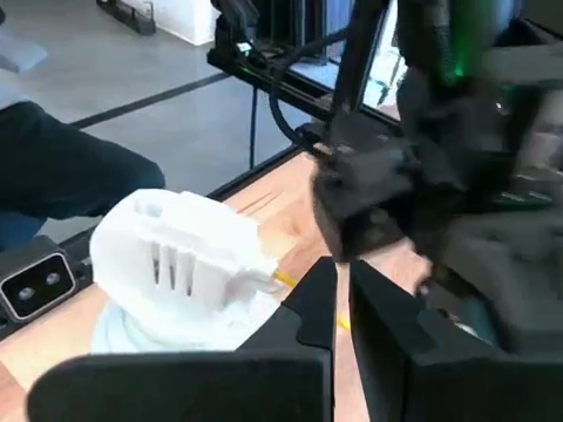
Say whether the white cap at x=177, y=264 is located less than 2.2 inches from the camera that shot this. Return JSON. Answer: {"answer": false}
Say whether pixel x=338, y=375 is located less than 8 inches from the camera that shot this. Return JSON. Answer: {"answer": false}
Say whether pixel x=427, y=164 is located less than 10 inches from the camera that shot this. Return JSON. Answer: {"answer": true}
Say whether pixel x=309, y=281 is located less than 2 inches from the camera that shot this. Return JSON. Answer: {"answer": false}
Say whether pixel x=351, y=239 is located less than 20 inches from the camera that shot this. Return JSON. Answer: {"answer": true}
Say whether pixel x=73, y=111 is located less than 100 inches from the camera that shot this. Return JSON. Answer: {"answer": true}
